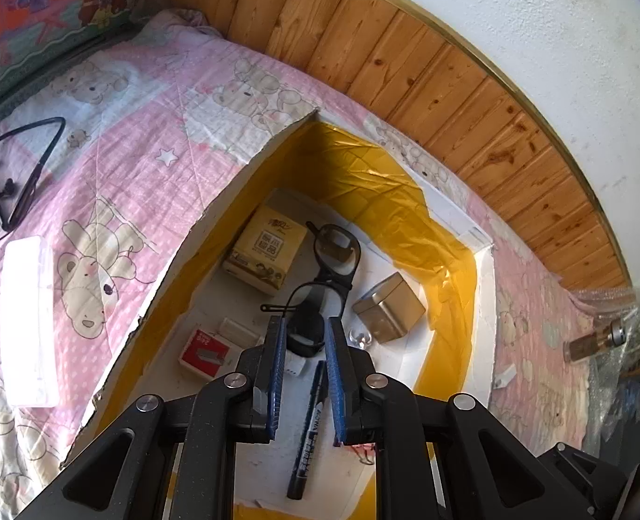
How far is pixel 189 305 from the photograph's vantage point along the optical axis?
204mm

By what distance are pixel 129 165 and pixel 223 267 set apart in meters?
0.16

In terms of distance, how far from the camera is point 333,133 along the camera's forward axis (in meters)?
0.24

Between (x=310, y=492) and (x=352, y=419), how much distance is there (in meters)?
0.21

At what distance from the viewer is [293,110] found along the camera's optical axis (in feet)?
1.31

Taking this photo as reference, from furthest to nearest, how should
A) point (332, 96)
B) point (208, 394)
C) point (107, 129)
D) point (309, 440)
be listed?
point (332, 96), point (107, 129), point (309, 440), point (208, 394)

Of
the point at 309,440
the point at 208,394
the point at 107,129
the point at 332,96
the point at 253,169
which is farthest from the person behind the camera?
the point at 332,96

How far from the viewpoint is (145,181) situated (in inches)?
9.94

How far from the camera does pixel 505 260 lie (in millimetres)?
494

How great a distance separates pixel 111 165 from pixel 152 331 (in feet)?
0.69

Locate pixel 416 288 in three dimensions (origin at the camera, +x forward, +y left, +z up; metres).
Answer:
(0.343, -0.120, -0.036)

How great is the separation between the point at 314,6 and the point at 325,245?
1.359 ft

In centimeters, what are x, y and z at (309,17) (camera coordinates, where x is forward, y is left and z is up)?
(36.7, 1.0, 41.5)

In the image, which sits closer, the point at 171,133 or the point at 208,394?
the point at 208,394

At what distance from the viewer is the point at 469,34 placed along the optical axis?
312mm

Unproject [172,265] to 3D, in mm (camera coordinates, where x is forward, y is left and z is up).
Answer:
(125, 71, -3)

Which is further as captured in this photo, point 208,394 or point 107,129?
point 107,129

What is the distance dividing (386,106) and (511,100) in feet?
0.79

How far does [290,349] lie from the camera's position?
24.8cm

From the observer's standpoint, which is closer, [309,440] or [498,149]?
[309,440]

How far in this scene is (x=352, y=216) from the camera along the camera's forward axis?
31.0cm

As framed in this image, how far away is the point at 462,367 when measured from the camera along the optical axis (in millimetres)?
214

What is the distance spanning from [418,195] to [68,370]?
347 millimetres
